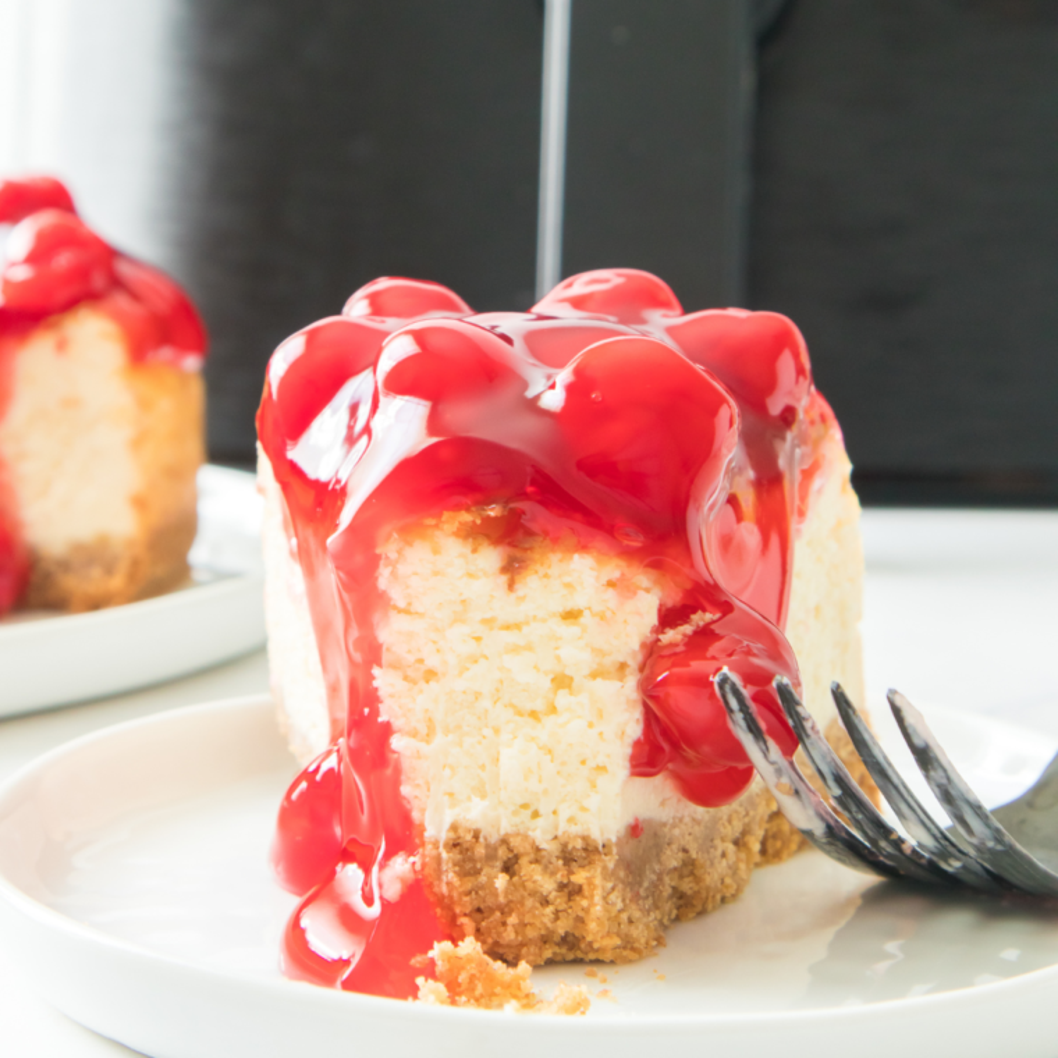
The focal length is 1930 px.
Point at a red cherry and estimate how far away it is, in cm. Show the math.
Pixel: (648, 428)
Opposite edges: (588, 348), (705, 508)
Apparent size = sqrt((705 - 588)^2 + (508 - 348)^2) = 198 px
Physical size ≈ 2.1 cm
Distance from the camera = focal length * physical size / apparent size = 1930 * 2.1 / 198 = 20.5 cm
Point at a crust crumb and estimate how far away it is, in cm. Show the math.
Pixel: (492, 983)
Opposite edges: (419, 977), (589, 1005)
Apparent size = sqrt((589 - 419)^2 + (1005 - 977)^2) = 172 px
Physical size ≈ 1.7 cm
Distance from the camera = focal length * physical size / apparent size = 1930 * 1.7 / 172 = 19.1 cm
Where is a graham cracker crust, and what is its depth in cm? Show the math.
Pixel: (609, 880)
Opposite edges: (450, 918), (876, 796)
Apparent size = sqrt((876 - 450)^2 + (918 - 796)^2) = 443 px
Physical size ≈ 5.0 cm
Distance from the camera = focal length * physical size / apparent size = 1930 * 5.0 / 443 = 21.8 cm
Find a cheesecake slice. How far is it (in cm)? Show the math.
Pixel: (538, 616)
Opposite edges: (409, 989), (638, 276)
Apparent size = sqrt((638 - 409)^2 + (989 - 276)^2) = 749 px
Physical size ≈ 8.3 cm
Distance from the camera = focal length * physical size / apparent size = 1930 * 8.3 / 749 = 21.4 cm
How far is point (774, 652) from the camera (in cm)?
21.3
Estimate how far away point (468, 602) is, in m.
0.210
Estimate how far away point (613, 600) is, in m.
0.209
